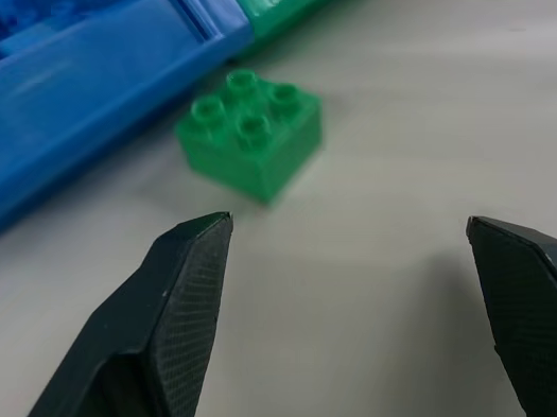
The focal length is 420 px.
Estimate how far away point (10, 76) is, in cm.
9.5
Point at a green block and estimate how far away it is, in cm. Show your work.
Position in the image: (250, 142)
Edge pixels: (193, 103), (308, 158)
Size in the image = sqrt((308 - 193)^2 + (158 - 103)^2) = 127 px
Real size: about 4.0 cm
Distance = focal length * real size / size in the image = 420 * 4.0 / 127 = 13.2 cm
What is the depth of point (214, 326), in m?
0.090
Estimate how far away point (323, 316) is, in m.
0.103
